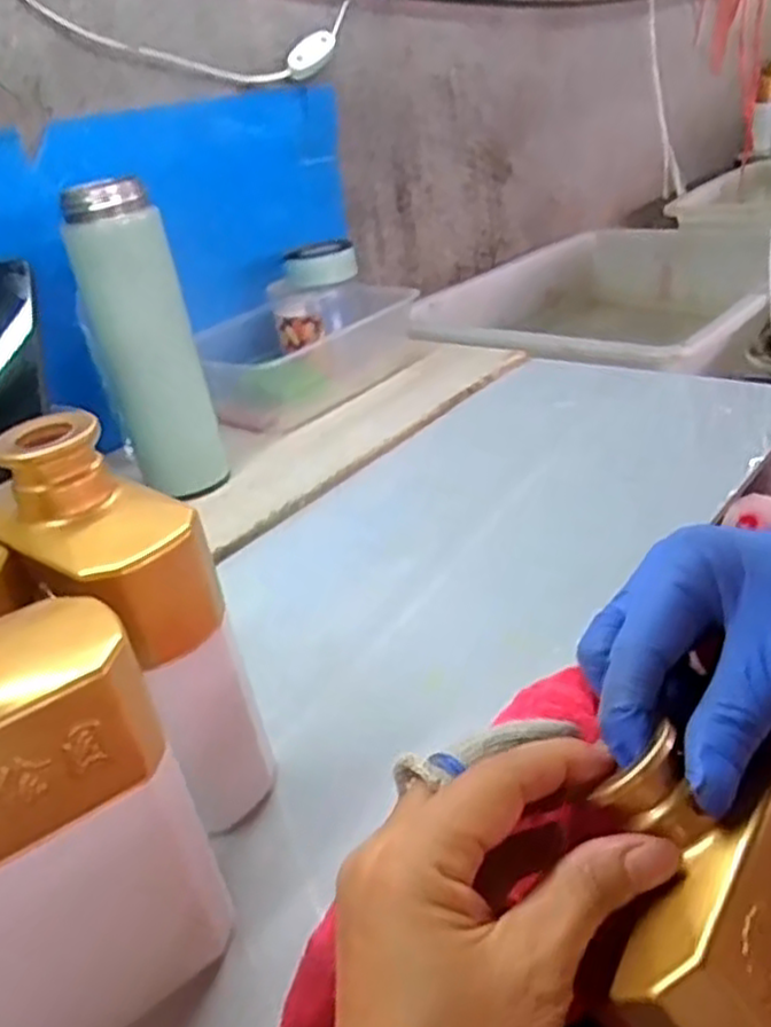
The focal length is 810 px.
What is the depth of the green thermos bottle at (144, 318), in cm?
56.4
